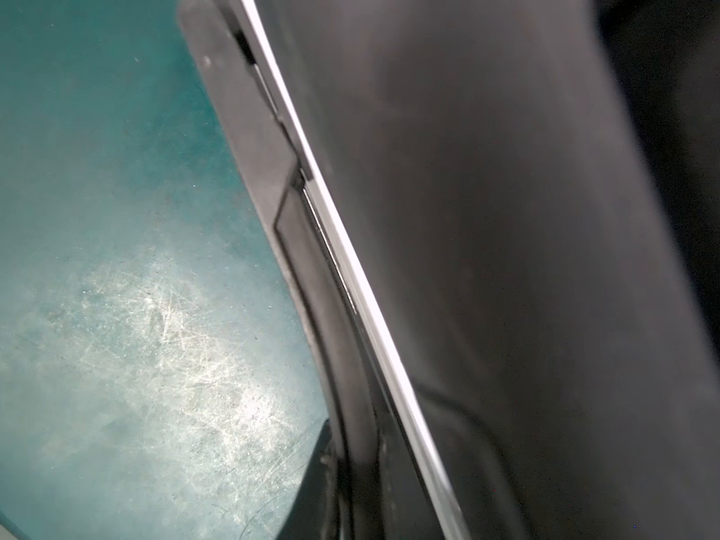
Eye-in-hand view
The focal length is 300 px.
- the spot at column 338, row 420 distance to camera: 3.1 in
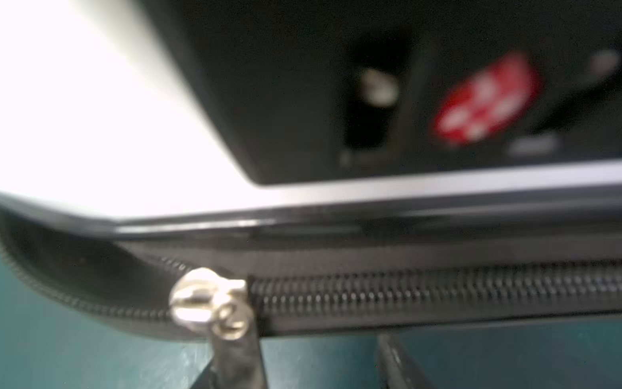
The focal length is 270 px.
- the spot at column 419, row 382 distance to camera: 2.9 in
